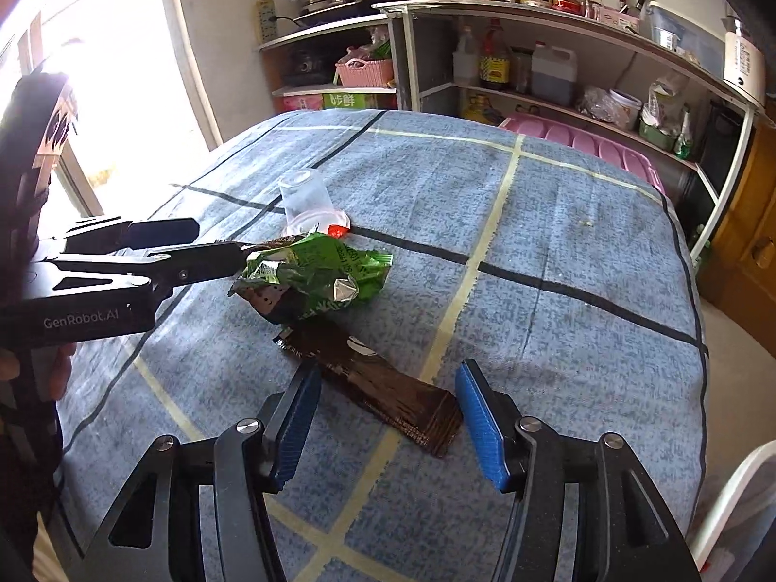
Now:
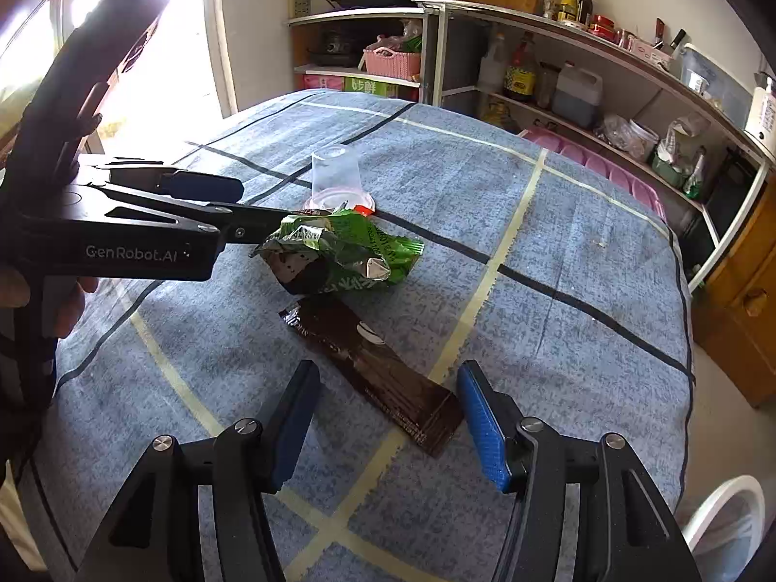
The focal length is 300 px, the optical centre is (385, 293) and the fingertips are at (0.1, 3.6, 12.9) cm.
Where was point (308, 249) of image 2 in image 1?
[273, 283]
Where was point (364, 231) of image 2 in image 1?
[334, 251]
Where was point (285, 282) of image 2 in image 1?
[265, 314]
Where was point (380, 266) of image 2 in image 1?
[346, 287]
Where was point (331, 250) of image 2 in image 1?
[301, 277]
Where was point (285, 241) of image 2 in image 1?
[250, 279]
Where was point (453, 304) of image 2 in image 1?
[431, 313]
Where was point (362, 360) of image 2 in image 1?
[356, 373]
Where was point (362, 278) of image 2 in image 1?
[332, 300]
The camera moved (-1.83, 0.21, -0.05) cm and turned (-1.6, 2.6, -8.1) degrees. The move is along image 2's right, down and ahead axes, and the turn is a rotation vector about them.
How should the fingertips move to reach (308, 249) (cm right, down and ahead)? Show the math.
Same point in image 1: (273, 283)
Lens distortion: too large to triangulate
Depth ≈ 12.2 cm
Right of the camera = (x - centre x) × depth / focal length = (308 - 385) × 12.2 / 300 = -3.1 cm
Down from the camera = (y - centre y) × depth / focal length = (249 - 293) × 12.2 / 300 = -1.8 cm
From the fingertips = (right, down, depth) - fingertips = (-3.1, -1.8, 12.2) - (0.1, 3.6, 12.9) = (-3.2, -5.4, -0.7) cm
Between the fingers? no
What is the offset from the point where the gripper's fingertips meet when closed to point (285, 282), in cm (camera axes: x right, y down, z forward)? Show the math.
Same point in image 1: (265, 314)
Lens distortion: too large to triangulate
Depth ≈ 12.9 cm
Right of the camera ≈ -4.5 cm
Down from the camera ≈ -0.5 cm
From the fingertips = (right, down, depth) - fingertips = (-4.5, -0.5, 12.9) - (0.1, 3.6, 12.9) = (-4.6, -4.1, 0.0) cm
Between the fingers? no
